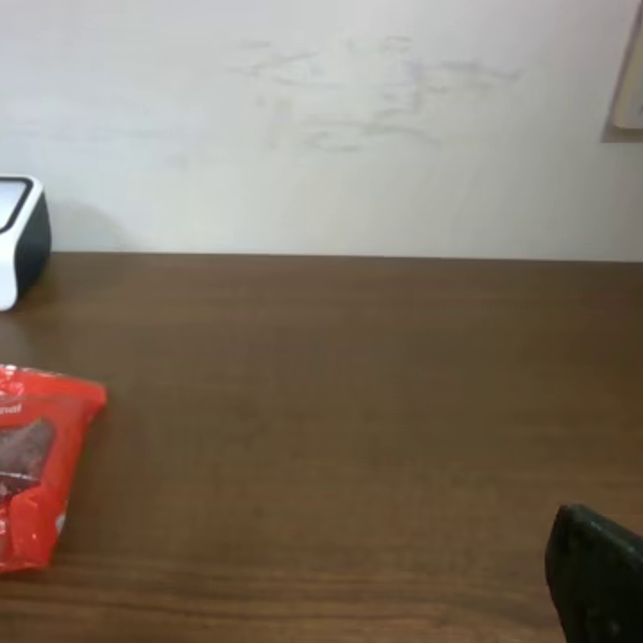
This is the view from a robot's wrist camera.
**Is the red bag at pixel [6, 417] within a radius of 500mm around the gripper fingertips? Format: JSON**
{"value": true}

